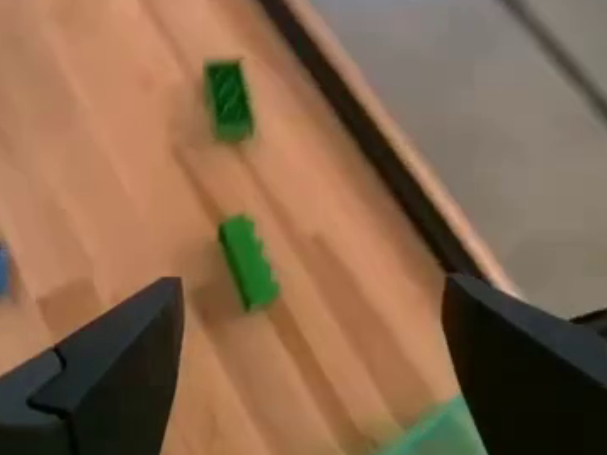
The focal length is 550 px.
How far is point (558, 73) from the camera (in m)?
1.76
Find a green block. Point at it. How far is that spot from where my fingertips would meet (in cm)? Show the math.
Where the fingertips would meet: at (321, 297), depth ~ 10.9 cm
Green block: at (243, 247), depth ~ 38.4 cm
Ahead = object depth - fingertip depth = 38.4 - 10.9 = 27.5 cm
Right of the fingertips ~ -2.7 cm
Down from the fingertips ~ 1.2 cm
Total distance = sqrt(ahead**2 + right**2 + down**2) = sqrt(27.5**2 + (-2.7)**2 + 1.2**2) = 27.7 cm
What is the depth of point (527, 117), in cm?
166.3
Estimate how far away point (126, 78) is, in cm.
46.2
